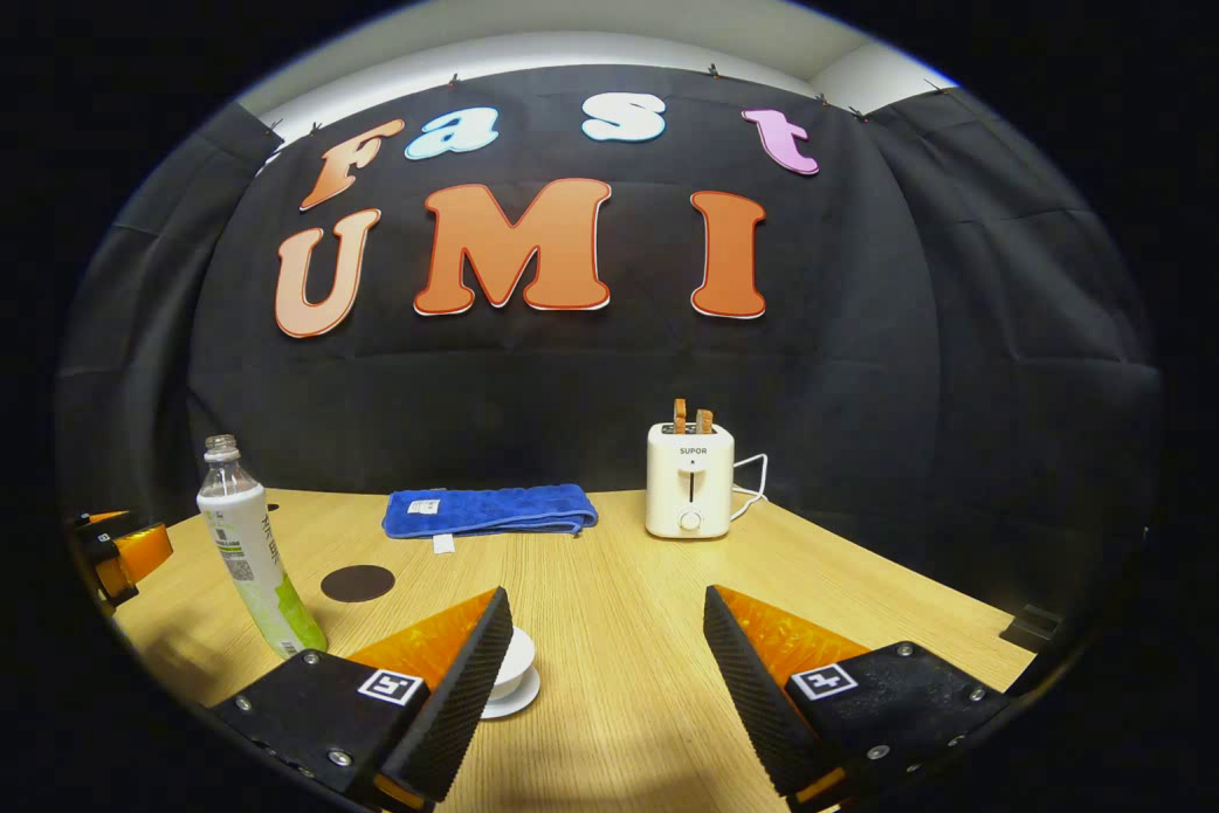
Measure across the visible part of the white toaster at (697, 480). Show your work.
Physical span ≈ 12.7 cm
Edge pixels: (647, 479), (733, 481)
Apparent span = √((733 − 647)² + (481 − 479)²) = 86 px
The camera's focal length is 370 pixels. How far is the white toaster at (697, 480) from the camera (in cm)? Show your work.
Depth = focal length × physical span / apparent span = 370 × 12.7 / 86 = 54.6 cm
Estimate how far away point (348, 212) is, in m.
0.57
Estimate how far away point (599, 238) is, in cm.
65.2
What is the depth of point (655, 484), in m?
0.55
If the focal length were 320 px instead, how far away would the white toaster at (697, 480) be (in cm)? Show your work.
Depth = focal length × physical span / apparent span = 320 × 12.7 / 86 = 47.3 cm
